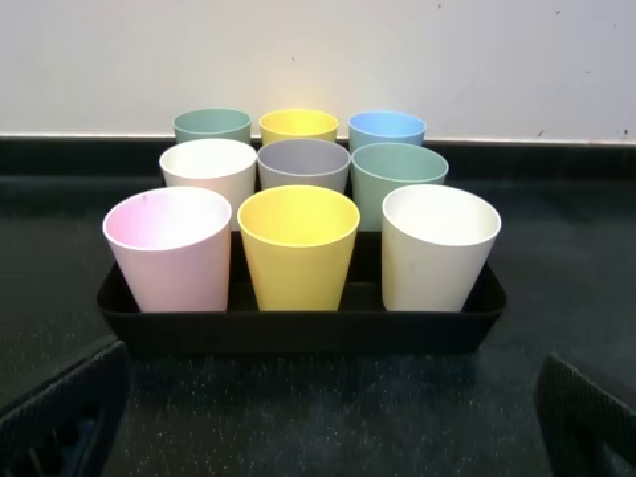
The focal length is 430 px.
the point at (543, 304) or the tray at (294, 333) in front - the tray at (294, 333)
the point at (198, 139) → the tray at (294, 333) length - 8.1 inches
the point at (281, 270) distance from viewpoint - 9.6 inches
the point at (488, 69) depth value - 17.6 inches
